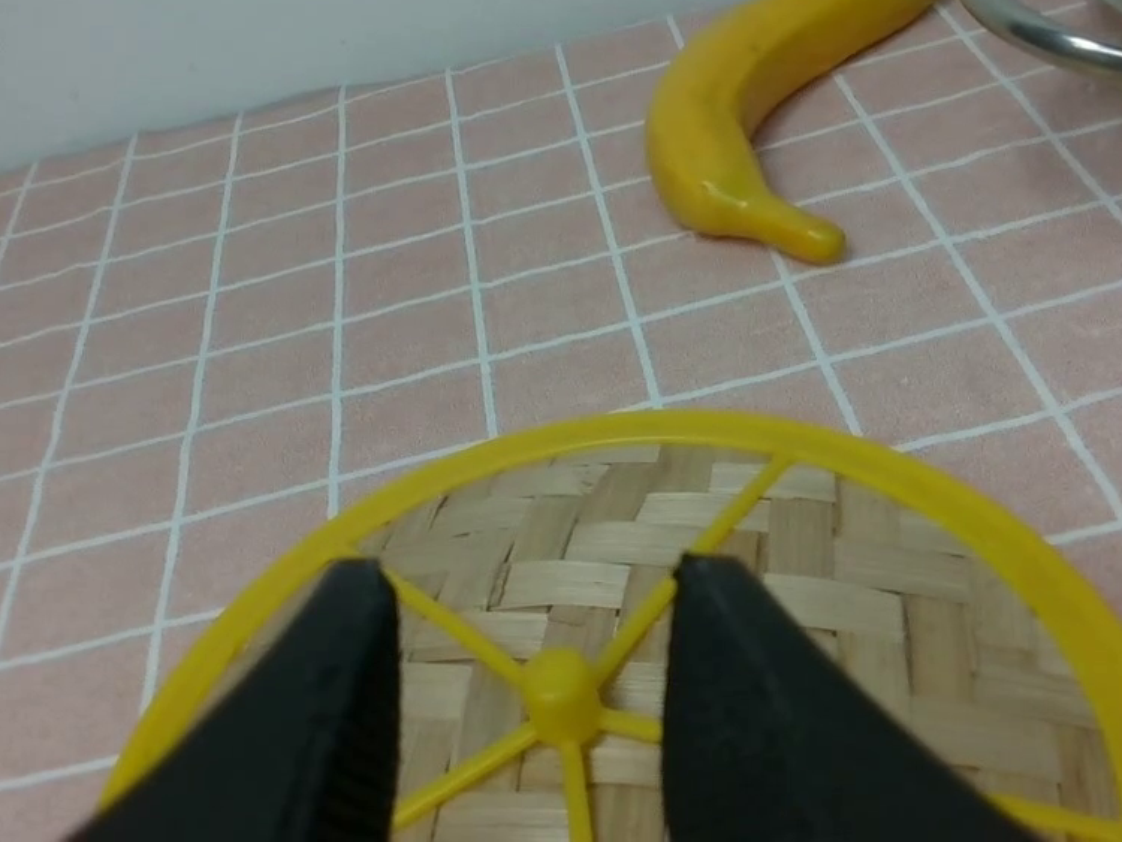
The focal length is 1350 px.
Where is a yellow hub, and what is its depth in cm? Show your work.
Pixel: (560, 679)
Edges: (554, 648), (569, 744)
Size in the image = sqrt((569 - 554)^2 + (744 - 648)^2) = 97 px
Actual size ≈ 1.8 cm
Depth = focal length * actual size / size in the image = 1350 * 1.8 / 97 = 25.1 cm
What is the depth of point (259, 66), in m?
0.535
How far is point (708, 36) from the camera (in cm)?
45.7
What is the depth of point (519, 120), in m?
0.494
